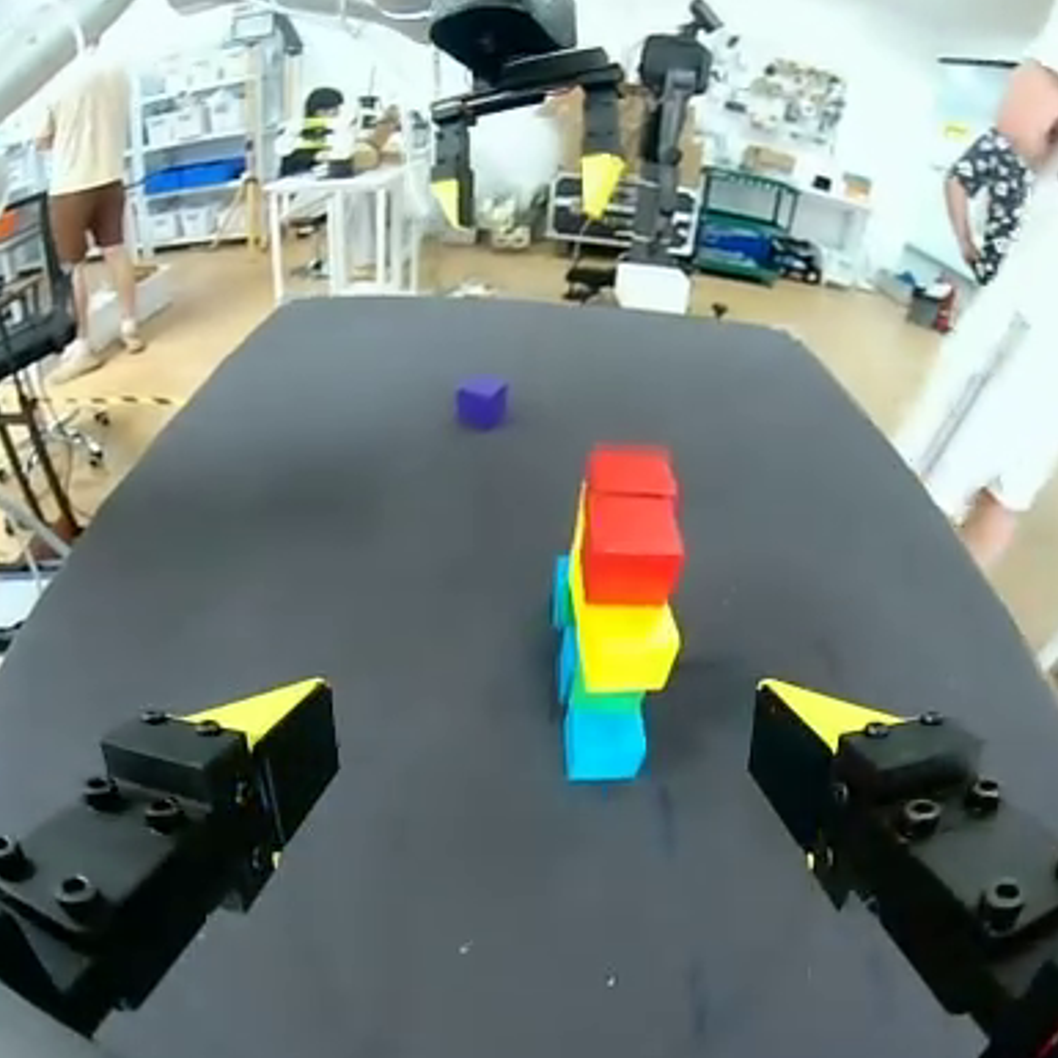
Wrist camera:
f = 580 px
**Can you tell whether the red cube at column 636, row 553 is broader than 0.075 m?**
No

**Find the distance between the red cube at column 636, row 553 and the camera. Report lengths in metres.**
0.193 m

**Please determine how far apart the red cube at column 636, row 553 and the purple cube at column 482, row 397 are. Report lengths in metres.**
0.285 m

